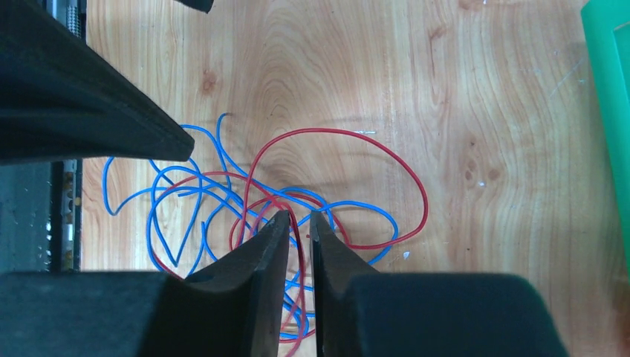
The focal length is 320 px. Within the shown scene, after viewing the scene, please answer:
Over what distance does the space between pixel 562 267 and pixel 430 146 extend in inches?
3.16

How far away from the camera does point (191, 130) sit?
0.700 ft

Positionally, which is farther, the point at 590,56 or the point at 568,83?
the point at 568,83

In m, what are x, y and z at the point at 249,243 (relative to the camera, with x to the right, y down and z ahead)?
(-0.020, 0.021, 0.100)

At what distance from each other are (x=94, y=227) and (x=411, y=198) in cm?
22.7

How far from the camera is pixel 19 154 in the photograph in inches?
3.80

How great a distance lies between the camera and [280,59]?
195 millimetres

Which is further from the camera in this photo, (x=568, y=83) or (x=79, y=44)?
(x=568, y=83)

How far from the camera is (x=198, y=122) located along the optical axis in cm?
21.2

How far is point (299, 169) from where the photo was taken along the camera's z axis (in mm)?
187

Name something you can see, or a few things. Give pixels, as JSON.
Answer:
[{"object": "red cable", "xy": [420, 185]}]

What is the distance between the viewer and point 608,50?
0.382ft

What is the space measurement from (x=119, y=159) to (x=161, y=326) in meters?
0.236

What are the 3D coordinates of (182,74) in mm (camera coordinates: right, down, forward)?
(-89, -70, 218)

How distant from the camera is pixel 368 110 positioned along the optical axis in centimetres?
17.6

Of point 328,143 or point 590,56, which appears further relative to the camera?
point 328,143

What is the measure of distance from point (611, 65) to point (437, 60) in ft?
0.227

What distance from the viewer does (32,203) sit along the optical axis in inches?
10.19
